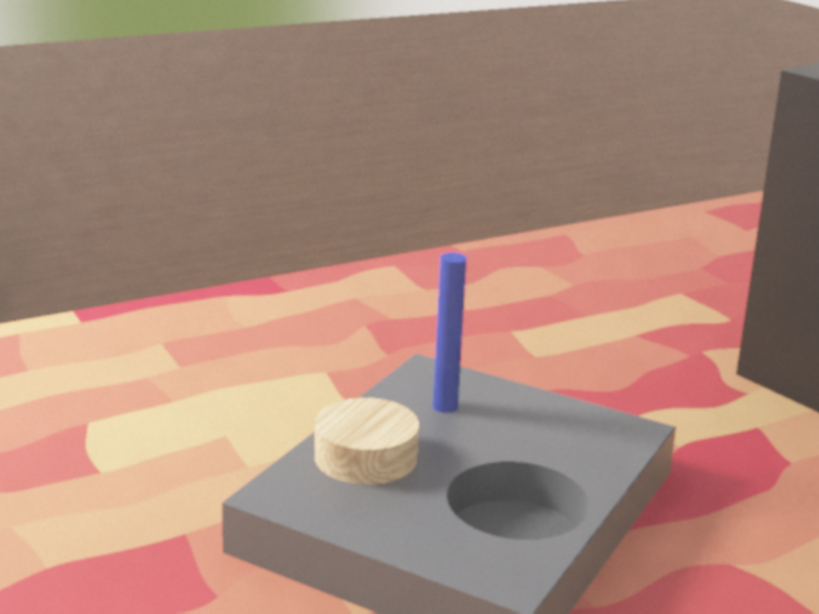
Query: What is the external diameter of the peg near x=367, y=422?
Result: 3.5 cm.
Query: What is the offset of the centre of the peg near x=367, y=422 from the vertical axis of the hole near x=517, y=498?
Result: 5.6 cm.
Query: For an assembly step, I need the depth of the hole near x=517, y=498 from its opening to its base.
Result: 1.6 cm.
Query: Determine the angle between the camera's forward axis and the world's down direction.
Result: 66 degrees.
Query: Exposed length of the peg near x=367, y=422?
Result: 1.3 cm.
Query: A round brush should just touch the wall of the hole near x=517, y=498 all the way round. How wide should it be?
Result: 4.7 cm.
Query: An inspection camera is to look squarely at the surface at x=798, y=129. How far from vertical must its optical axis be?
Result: 90 degrees.
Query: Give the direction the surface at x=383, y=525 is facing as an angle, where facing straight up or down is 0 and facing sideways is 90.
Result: 0 degrees.
